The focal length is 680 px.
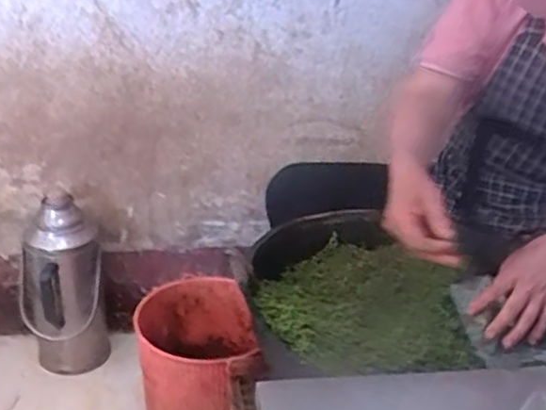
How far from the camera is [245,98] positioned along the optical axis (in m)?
1.479

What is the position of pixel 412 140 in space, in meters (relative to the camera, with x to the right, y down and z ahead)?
(0.279, -0.128, 1.411)

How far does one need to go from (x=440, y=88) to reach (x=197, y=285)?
59.1cm

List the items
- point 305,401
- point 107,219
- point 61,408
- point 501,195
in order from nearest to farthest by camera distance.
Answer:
point 305,401 → point 501,195 → point 61,408 → point 107,219

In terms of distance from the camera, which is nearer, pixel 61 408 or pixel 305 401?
pixel 305 401

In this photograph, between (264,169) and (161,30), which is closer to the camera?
(161,30)

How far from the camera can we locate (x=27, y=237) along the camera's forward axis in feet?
4.518

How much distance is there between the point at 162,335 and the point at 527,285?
721 mm

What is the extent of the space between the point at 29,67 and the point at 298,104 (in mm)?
576

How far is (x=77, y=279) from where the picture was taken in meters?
1.362

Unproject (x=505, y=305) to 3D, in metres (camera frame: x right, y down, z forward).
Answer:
(0.321, 0.141, 0.979)

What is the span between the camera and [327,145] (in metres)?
1.576

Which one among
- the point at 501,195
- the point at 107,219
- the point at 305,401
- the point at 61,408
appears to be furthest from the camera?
the point at 107,219

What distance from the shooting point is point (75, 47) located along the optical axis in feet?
4.515

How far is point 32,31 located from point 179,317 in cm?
65.1

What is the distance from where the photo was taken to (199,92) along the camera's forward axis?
1462 millimetres

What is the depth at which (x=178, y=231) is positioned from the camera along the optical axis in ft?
5.254

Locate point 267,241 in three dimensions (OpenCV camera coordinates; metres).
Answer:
(-0.011, 0.069, 1.287)

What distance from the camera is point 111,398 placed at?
138.2 cm

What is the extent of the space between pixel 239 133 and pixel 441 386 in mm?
853

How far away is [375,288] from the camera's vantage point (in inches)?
43.49

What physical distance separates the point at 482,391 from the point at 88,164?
101.7cm

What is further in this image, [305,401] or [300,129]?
[300,129]
